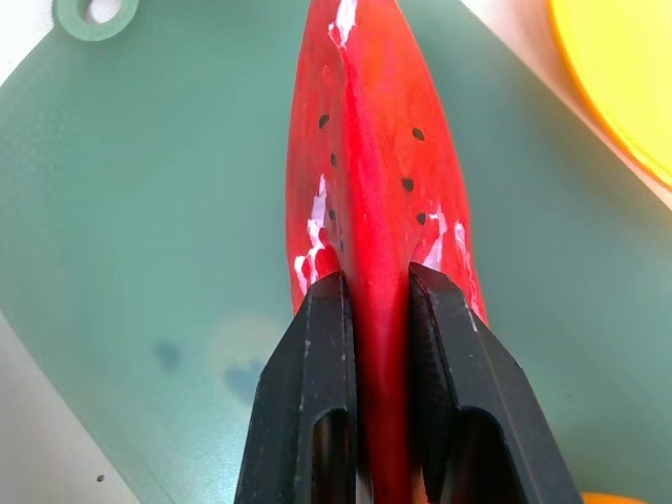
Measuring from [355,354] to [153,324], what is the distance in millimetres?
121

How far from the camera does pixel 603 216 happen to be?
0.521 feet

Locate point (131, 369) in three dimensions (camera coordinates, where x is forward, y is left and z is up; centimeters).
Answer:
(16.5, 8.0, -4.7)

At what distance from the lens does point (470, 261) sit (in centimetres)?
14.1

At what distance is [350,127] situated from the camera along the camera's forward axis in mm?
77

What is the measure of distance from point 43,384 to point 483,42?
225 millimetres

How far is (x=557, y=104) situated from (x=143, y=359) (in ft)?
0.632

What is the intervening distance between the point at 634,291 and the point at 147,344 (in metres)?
0.191

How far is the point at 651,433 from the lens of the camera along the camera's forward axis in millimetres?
152

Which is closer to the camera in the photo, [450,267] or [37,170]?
[450,267]

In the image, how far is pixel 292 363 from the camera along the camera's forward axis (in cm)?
6.3

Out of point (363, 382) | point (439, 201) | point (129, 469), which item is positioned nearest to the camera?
point (363, 382)

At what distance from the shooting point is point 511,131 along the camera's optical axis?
0.162 m

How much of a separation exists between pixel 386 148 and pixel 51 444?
7.03 inches

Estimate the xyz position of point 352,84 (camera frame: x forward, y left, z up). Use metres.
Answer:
(0.078, -0.004, 0.032)

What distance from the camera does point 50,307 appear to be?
0.547ft

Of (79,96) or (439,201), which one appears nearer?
(439,201)

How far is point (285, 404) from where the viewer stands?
59 mm

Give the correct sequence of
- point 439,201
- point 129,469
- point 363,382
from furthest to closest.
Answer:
point 129,469 > point 439,201 > point 363,382

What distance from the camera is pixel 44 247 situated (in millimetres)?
168

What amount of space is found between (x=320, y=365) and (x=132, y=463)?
0.144 metres

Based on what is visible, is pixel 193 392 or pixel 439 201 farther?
pixel 193 392

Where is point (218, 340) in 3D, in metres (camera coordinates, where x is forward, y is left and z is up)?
(0.164, 0.044, -0.035)
